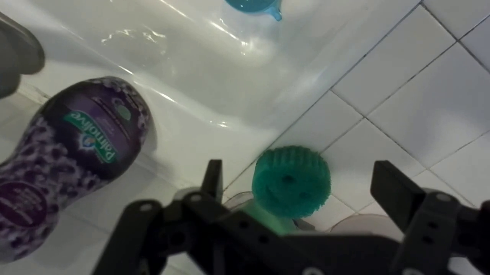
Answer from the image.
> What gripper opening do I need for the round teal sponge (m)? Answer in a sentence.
I'd estimate 0.094 m.
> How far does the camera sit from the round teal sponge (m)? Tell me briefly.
0.333 m from the camera.
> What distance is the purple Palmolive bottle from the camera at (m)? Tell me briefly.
Roughly 0.261 m from the viewpoint.
